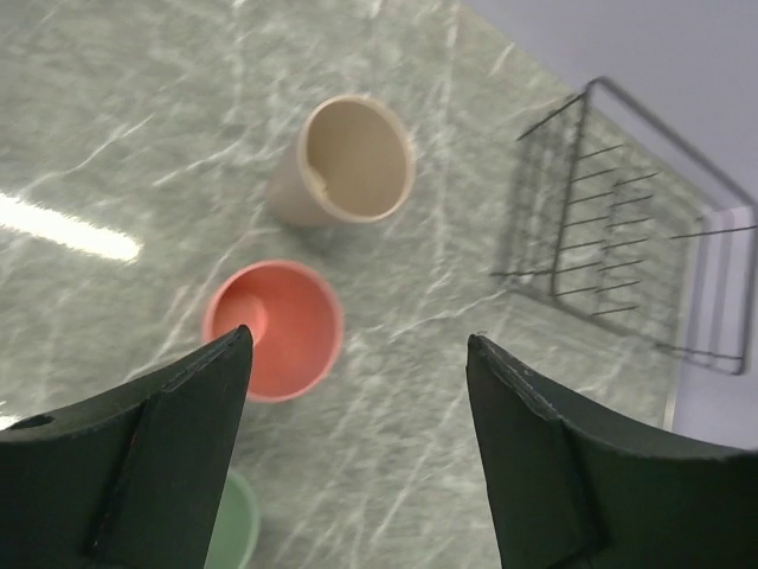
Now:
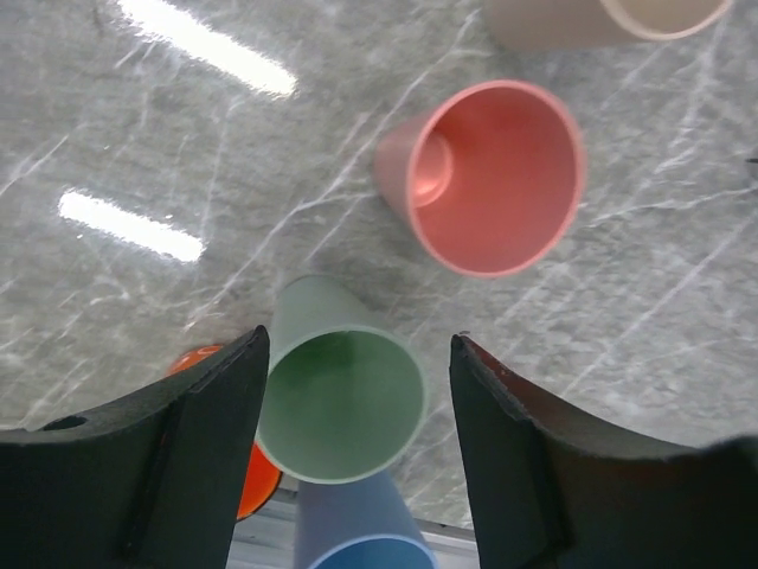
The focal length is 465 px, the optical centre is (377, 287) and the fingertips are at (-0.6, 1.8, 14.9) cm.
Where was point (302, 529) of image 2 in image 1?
out of view
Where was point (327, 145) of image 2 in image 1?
[154, 316]
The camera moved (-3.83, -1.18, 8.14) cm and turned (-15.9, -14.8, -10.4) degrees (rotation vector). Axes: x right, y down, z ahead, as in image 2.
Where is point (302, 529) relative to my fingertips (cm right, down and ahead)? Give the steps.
Same point in image 1: out of view, so can't triangulate
Depth ≈ 28.1 cm
Right of the camera = (x - centre x) · depth / focal length = (302 - 377) · 28.1 / 465 = -4.5 cm
Down from the camera = (y - centre y) · depth / focal length = (529 - 287) · 28.1 / 465 = 14.6 cm
Offset = (right, down, depth) - fingertips = (-4.5, 14.6, 28.1) - (-0.6, 1.8, 14.9) = (-3.9, 12.8, 13.2) cm
Would closing now pinch that exact spot? no
